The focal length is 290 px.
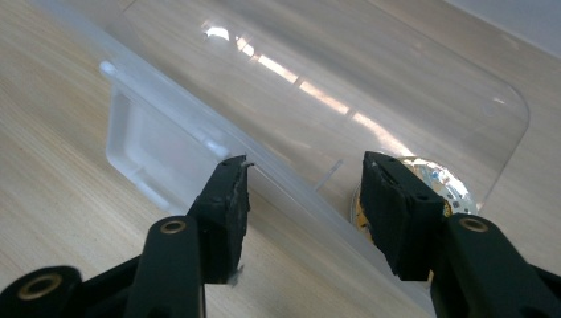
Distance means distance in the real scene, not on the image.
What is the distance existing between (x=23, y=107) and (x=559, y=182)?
385 millimetres

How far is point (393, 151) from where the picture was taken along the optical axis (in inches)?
7.91

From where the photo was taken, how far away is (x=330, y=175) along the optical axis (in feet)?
0.645

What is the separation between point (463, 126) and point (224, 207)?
20.2cm

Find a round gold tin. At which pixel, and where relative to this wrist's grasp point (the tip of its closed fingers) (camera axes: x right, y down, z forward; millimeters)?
(450, 190), offset (100, 13, 70)

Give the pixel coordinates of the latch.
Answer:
(148, 150)

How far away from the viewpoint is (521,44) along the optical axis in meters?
0.222

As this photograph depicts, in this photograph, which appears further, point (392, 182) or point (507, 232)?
point (507, 232)

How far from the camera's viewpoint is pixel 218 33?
0.228m

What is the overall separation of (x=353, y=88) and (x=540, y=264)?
0.540 feet

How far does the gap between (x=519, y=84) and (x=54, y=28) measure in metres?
0.366

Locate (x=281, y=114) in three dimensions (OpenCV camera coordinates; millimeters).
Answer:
(1, -32, 209)

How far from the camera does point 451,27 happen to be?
0.227m

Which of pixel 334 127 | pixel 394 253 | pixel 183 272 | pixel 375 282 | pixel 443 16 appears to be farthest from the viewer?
pixel 443 16

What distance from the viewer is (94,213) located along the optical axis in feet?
0.630

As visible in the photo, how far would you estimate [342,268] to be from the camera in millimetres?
181

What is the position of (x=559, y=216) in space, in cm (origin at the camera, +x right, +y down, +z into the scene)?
(18.3, 3.8, 18.8)

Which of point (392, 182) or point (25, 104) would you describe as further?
point (25, 104)

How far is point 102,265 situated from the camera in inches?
7.23
